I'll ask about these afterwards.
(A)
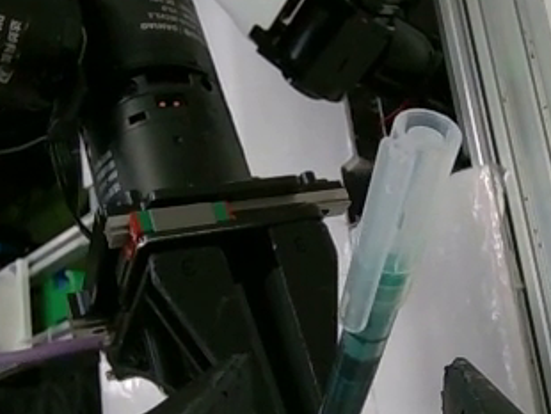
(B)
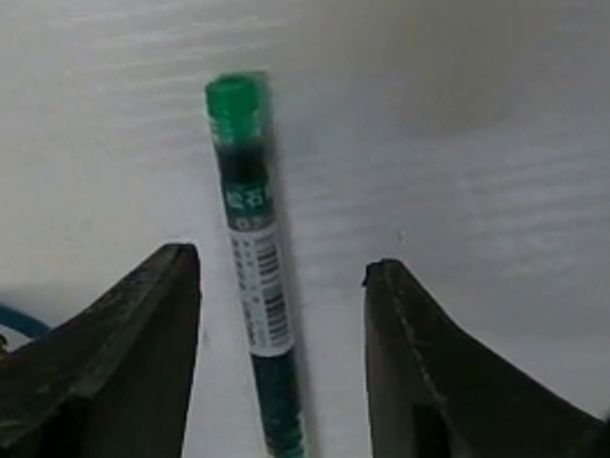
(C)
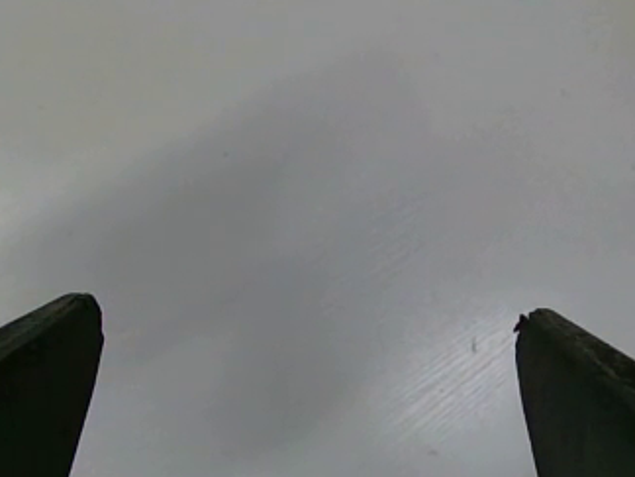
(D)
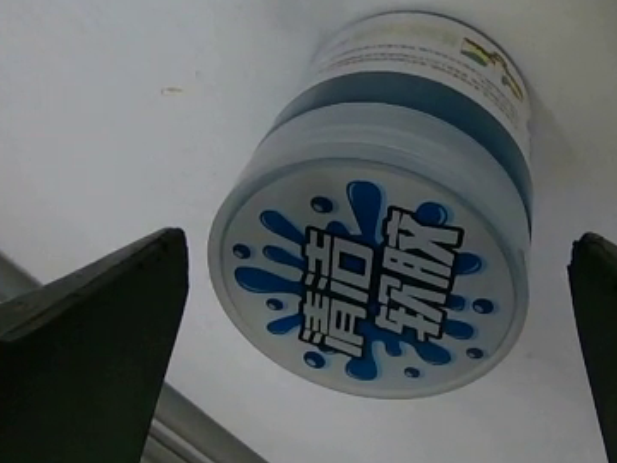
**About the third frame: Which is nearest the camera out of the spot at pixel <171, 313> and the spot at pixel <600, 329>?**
the spot at pixel <171, 313>

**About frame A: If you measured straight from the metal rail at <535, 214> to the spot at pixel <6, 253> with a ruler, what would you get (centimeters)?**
about 258.8 centimeters

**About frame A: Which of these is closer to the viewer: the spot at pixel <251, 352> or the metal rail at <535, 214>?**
the spot at pixel <251, 352>

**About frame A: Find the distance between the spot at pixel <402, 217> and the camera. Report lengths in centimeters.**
about 11.9 centimeters

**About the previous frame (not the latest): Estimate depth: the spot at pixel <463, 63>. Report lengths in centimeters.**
about 40.8 centimeters

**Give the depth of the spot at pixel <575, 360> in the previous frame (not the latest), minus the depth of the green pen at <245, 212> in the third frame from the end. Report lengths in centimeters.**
-6.3 centimeters

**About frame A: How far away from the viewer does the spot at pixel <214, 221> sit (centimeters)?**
about 21.6 centimeters

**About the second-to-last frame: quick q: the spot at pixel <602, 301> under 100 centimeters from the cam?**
yes

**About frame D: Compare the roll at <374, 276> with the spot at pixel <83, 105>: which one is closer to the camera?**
the roll at <374, 276>

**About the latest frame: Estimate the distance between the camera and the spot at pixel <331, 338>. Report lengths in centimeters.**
about 14.2 centimeters

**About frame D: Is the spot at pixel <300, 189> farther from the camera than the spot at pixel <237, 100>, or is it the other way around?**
the spot at pixel <237, 100>

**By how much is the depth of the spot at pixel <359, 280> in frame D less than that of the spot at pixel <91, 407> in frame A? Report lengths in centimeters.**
86.5 centimeters

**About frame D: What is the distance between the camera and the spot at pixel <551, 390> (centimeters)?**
about 23.5 centimeters

